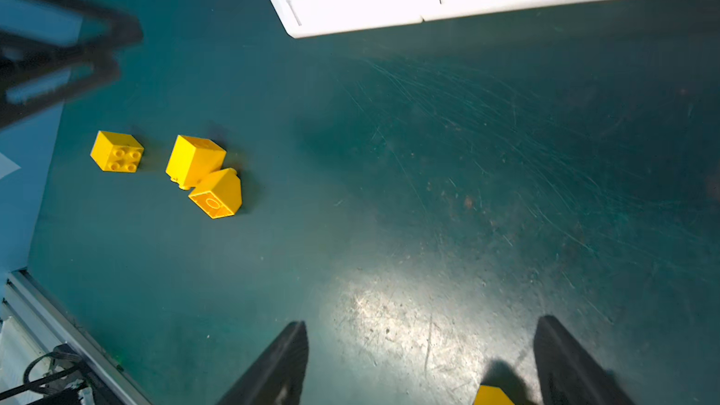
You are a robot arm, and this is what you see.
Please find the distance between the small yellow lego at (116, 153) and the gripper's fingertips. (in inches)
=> 17.1 inches
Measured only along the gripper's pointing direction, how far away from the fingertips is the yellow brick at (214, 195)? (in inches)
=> 7.3 inches
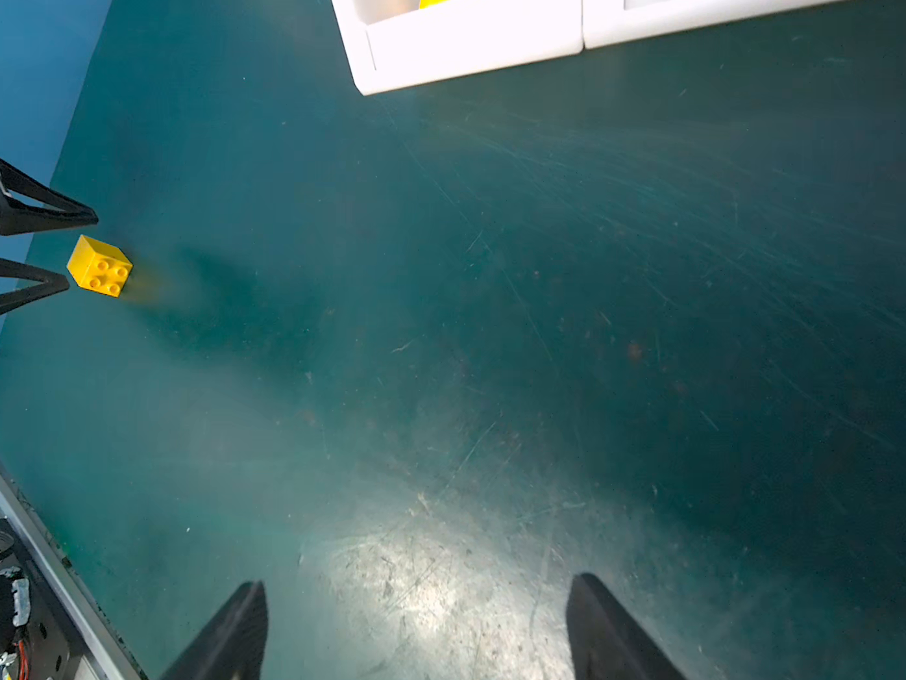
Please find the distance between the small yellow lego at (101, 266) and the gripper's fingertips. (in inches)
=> 15.8 inches
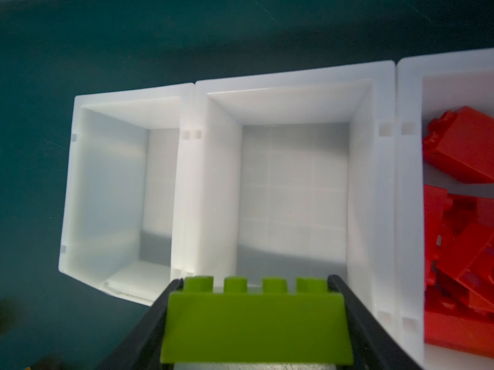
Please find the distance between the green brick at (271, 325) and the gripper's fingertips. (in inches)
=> 0.9 inches
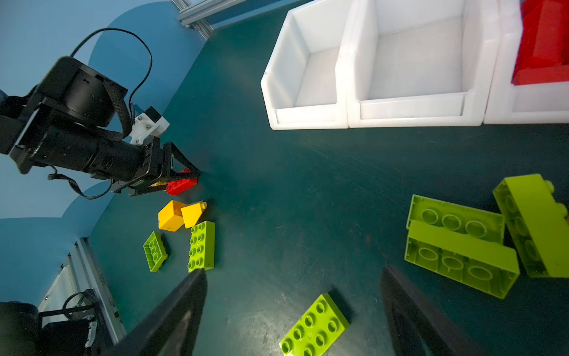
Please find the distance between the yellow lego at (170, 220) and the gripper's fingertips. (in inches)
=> 12.8 inches
